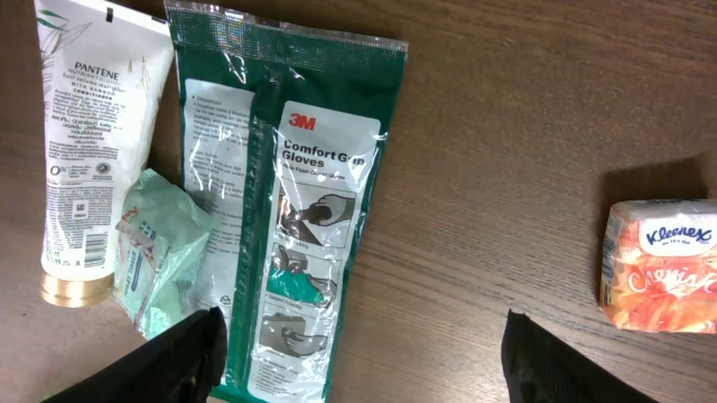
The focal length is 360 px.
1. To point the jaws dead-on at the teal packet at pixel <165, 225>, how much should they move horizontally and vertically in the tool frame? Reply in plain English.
To center the teal packet at pixel <165, 225> on the tool axis, the gripper moves 12.7 cm left and 4.4 cm down.
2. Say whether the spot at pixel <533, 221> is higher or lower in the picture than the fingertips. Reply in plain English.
The spot at pixel <533, 221> is higher in the picture.
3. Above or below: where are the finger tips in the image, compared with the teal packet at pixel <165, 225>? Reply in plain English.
The finger tips appear below the teal packet at pixel <165, 225> in the image.
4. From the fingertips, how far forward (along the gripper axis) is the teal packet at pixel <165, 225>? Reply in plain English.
The along-axis distance from the fingertips to the teal packet at pixel <165, 225> works out to 13.8 cm.
